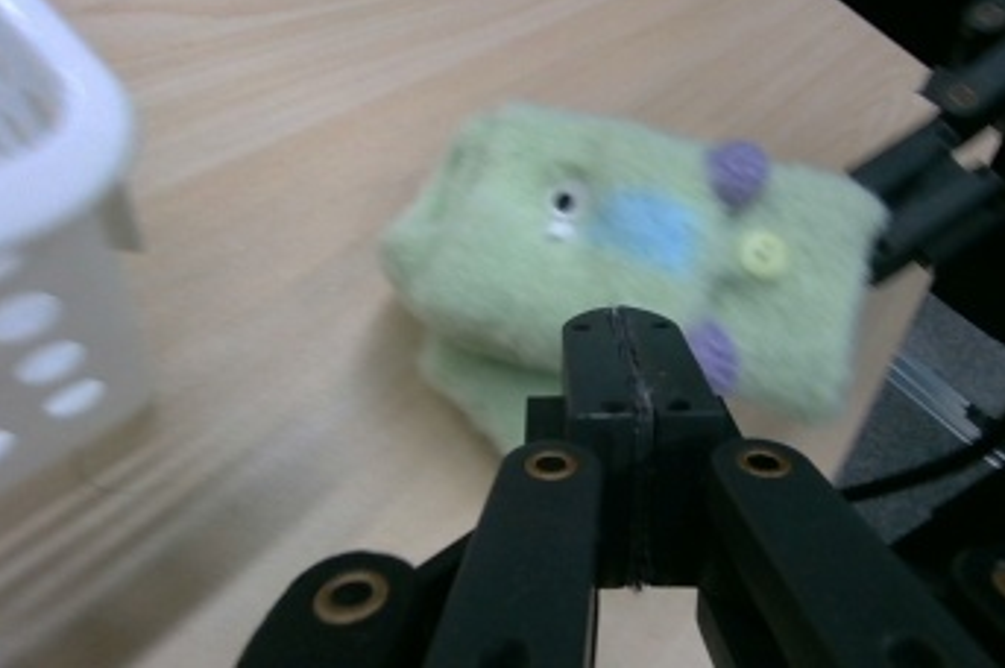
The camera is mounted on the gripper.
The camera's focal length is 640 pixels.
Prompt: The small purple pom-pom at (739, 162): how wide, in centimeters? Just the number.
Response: 1.2

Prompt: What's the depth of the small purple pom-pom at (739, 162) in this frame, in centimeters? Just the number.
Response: 14.0

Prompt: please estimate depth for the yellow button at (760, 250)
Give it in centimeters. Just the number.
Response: 13.6

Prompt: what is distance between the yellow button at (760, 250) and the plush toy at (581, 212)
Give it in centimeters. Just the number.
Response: 3.9

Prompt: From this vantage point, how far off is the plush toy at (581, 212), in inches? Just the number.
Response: 5.5

